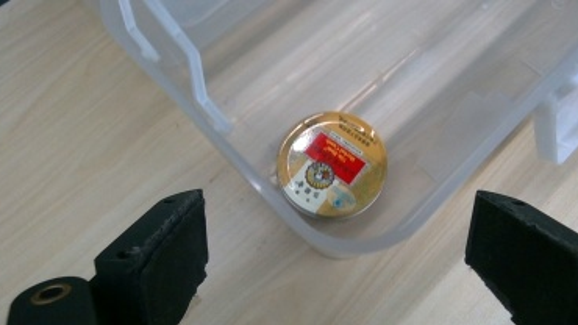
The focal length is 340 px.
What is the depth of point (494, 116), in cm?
24.8
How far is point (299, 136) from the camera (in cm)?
21.8
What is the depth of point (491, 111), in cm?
24.9
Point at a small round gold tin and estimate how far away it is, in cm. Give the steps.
Position in the image: (333, 164)
Edge pixels: (278, 165), (386, 165)
Span in the image = 386 - 278 = 108 px
Actual span: about 6.7 cm
Depth = focal length * actual span / span in the image = 340 * 6.7 / 108 = 21.1 cm
